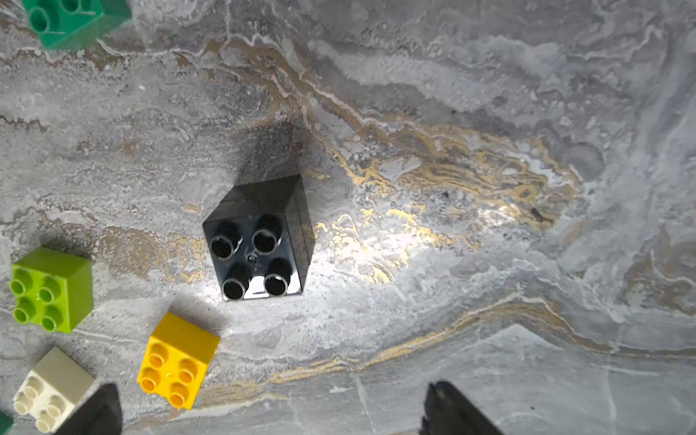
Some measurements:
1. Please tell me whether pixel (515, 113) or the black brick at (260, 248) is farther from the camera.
Pixel (515, 113)
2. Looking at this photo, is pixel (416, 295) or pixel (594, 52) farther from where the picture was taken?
Pixel (416, 295)
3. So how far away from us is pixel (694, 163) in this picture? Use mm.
157 mm
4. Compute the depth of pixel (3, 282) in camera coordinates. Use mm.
192 mm
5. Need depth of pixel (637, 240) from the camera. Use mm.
167 mm
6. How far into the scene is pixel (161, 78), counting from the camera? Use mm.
149 mm
